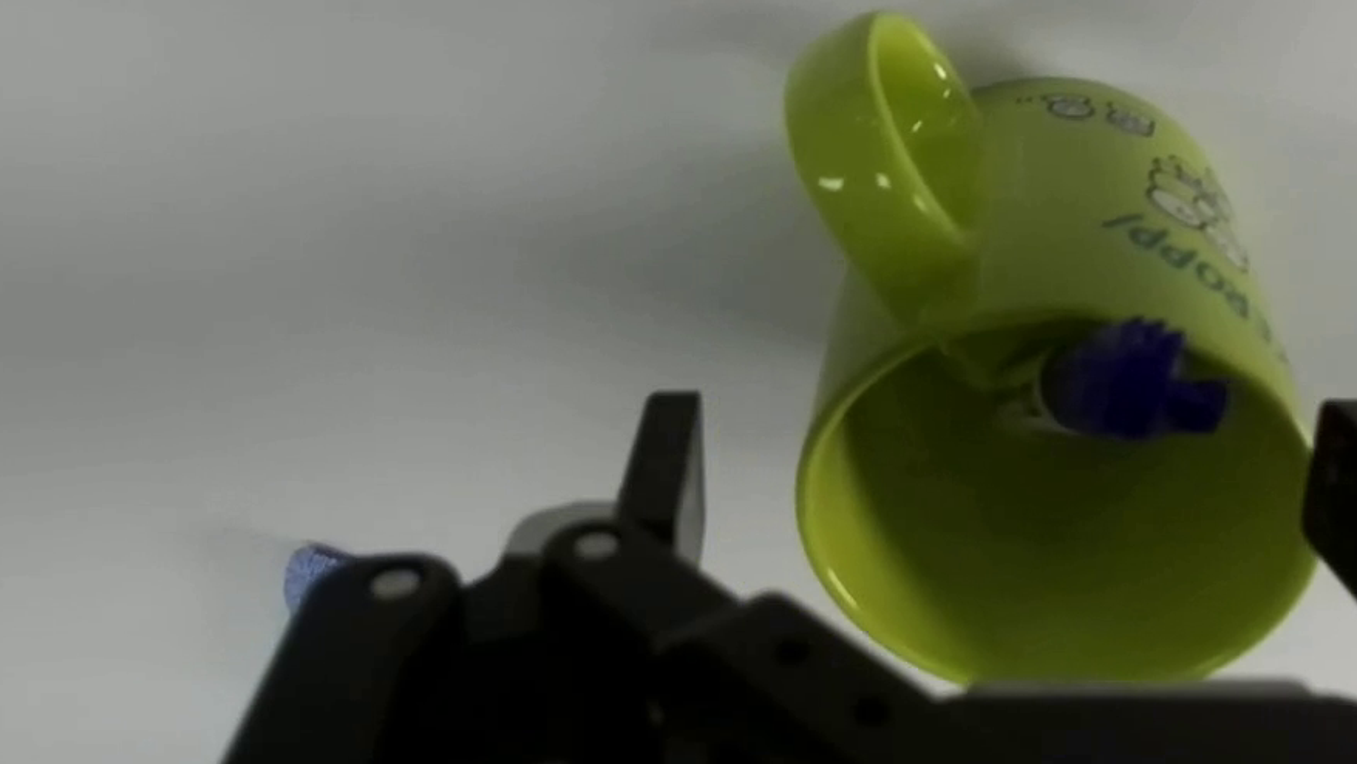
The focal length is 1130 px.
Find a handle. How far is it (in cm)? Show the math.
Location: (857, 175)
Edge pixels: (830, 35), (962, 278)
Span in pixels = sqrt((962 - 830)^2 + (278 - 35)^2) = 277 px
Real span: about 4.8 cm
Depth = focal length * real span / span in pixels = 1130 * 4.8 / 277 = 19.6 cm
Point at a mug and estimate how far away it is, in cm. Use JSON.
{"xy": [1040, 220], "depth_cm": 19.0}
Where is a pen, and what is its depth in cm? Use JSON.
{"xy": [1127, 378], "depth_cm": 15.0}
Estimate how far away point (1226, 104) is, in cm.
24.8
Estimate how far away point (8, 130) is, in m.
0.30
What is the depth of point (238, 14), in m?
0.27
